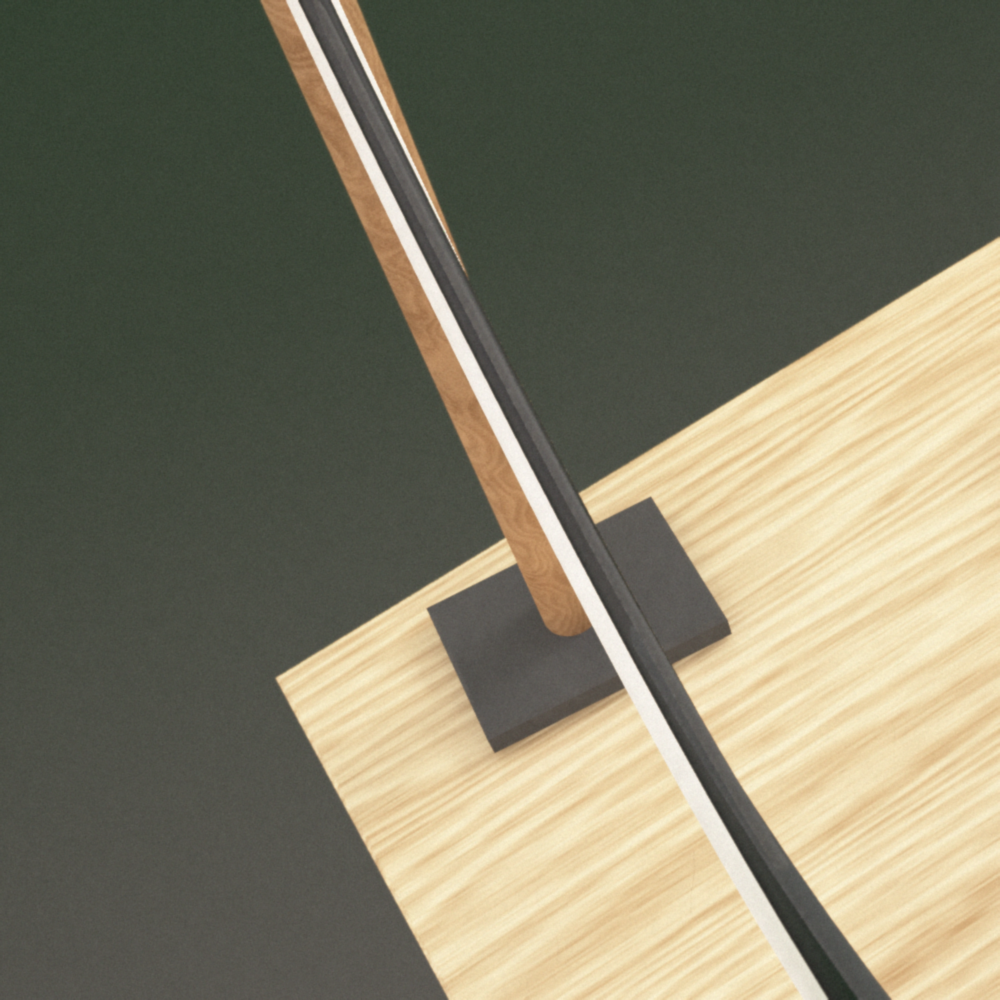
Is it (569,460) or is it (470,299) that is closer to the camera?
(470,299)

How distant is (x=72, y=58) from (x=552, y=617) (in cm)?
206.6

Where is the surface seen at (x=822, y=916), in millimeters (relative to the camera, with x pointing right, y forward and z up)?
(63, 331, -81)

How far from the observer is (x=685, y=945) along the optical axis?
63.2 cm

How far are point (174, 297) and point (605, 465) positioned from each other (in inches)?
26.11

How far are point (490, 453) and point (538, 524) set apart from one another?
4.8 centimetres

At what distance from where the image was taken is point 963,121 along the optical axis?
1958mm

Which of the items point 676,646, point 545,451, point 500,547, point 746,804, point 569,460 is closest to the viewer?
point 746,804

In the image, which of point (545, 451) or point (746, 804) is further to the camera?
point (545, 451)

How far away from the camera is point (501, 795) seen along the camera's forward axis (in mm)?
690

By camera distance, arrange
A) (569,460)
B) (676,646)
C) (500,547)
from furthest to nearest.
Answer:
(569,460) → (500,547) → (676,646)

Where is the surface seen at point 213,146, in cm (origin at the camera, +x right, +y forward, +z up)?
(-38.9, 230.8, 48.0)

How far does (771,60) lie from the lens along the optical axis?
211.0cm

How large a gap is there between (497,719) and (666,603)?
0.279 ft

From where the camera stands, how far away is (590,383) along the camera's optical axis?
6.139 feet

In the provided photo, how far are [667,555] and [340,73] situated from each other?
321 mm

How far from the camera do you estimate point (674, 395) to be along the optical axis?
182.9 cm

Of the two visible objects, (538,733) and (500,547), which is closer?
(538,733)

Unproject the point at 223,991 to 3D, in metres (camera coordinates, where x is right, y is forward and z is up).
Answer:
(-0.252, 1.550, -0.448)

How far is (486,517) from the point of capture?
179.8 centimetres

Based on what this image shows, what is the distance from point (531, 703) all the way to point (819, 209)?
1355 millimetres

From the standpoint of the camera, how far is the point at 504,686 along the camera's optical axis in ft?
2.31

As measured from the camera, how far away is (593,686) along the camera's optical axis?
694 mm
